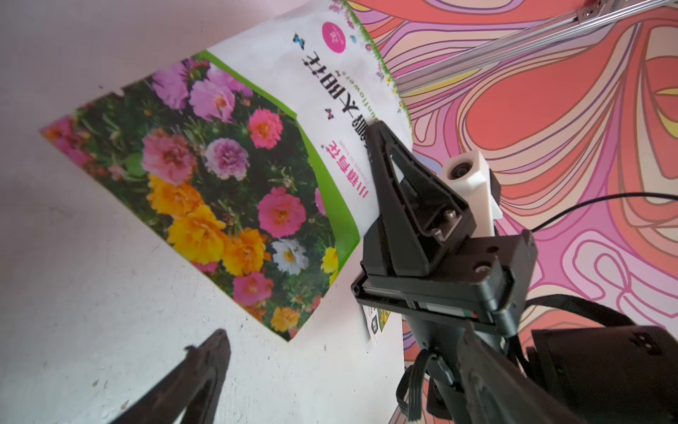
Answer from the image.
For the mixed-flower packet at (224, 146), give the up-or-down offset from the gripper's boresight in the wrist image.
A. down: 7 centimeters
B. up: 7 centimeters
B

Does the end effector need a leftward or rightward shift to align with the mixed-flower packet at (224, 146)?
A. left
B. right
A

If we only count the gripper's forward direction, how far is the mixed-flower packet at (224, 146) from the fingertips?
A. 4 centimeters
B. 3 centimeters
B

